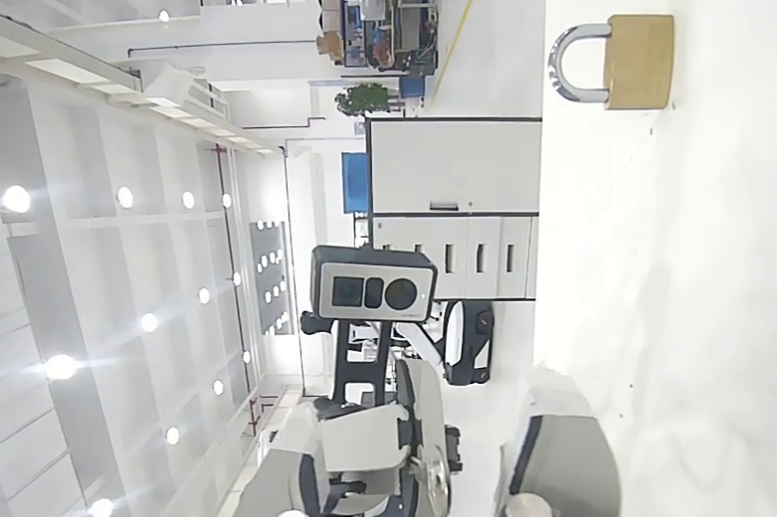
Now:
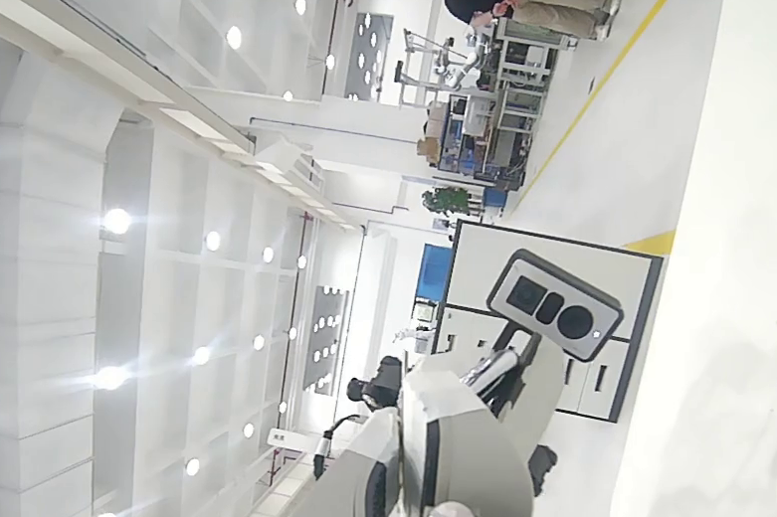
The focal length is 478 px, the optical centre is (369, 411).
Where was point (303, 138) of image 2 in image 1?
[192, 61]
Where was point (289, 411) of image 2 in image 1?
[253, 359]
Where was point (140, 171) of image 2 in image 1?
[25, 138]
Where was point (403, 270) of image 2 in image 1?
[333, 187]
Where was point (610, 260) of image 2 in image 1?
[531, 131]
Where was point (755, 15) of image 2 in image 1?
out of view
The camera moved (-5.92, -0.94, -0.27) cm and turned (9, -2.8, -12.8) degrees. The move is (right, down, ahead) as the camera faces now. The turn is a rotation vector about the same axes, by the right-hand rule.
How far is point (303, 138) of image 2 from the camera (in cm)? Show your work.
Match in image 1: (192, 61)
Lens distortion: too large to triangulate
Estimated depth ≈ 462.0 cm
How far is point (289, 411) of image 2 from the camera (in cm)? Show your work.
Match in image 1: (253, 359)
Lens distortion: small
Corrected for the turn = (253, 359) rotated by (-9, 2.8, 12.8) degrees = (284, 412)
Disparity in x = 284 - 289 = -5 px, too small to triangulate
Estimated depth ≈ 621.4 cm
